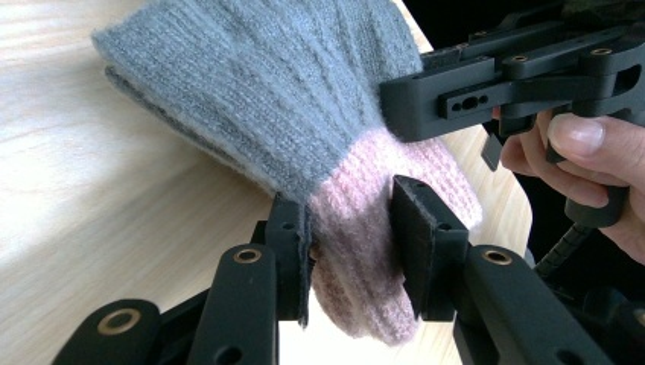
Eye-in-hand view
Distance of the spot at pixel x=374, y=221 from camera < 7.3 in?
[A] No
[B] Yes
[B] Yes

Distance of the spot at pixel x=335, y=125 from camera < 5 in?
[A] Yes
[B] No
[A] Yes

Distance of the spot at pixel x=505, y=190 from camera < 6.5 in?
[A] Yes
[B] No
[B] No

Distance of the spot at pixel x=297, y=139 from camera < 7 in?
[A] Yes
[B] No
[A] Yes

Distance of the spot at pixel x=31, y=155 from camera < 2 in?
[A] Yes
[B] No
[B] No

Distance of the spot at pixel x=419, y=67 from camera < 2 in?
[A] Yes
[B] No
[B] No

